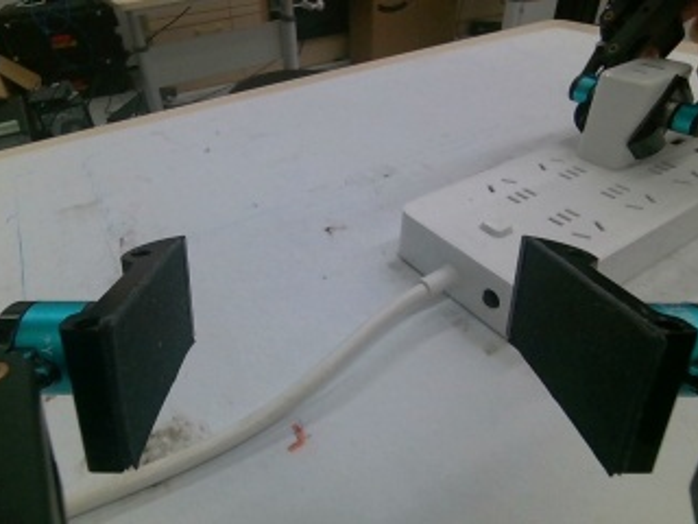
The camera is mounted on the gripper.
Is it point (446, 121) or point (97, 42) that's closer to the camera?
Weighing point (446, 121) against point (97, 42) for camera distance, the nearer is point (446, 121).
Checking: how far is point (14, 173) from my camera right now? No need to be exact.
Point (14, 173) is at a depth of 14 inches.
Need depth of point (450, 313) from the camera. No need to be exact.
Looking through the camera, point (450, 313) is about 9 inches away.
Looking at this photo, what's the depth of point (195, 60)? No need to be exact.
From the lens, point (195, 60) is about 71 inches away.
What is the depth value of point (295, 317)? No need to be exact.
Point (295, 317) is at a depth of 9 inches.
